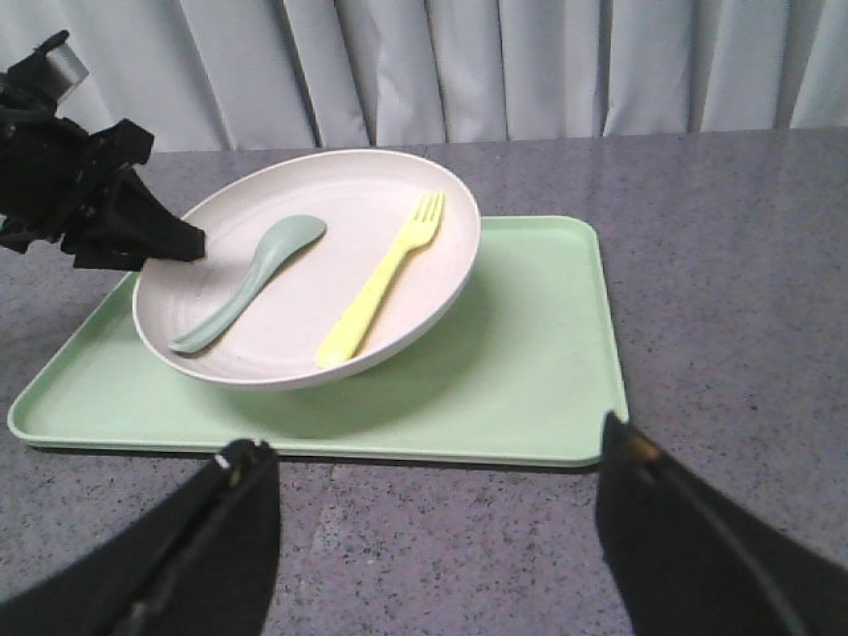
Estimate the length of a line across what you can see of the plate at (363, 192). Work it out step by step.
Real span: about 22.0 cm
Opposite edges: (136, 328), (478, 215)
Apparent span = sqrt((478 - 136)^2 + (328 - 215)^2) = 360 px
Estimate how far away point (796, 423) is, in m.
0.366
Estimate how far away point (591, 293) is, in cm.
47.7
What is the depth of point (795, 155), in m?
0.640
